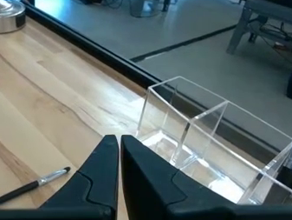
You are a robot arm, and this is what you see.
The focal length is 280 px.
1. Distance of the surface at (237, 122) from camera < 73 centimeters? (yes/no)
yes
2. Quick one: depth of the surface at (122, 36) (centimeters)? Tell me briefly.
Seen from the camera, the surface at (122, 36) lies at a depth of 275.9 centimeters.
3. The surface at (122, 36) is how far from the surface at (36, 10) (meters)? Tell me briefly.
distance from the surface at (36, 10) to the surface at (122, 36) is roughly 2.251 meters
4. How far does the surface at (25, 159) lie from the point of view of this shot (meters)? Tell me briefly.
The surface at (25, 159) sits 0.272 meters from the camera.
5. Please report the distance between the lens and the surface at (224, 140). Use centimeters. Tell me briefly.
In this image, the depth of the surface at (224, 140) is roughly 38.1 centimeters.
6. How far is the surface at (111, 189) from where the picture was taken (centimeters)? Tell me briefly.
The surface at (111, 189) appears at a camera distance of 6.6 centimeters.
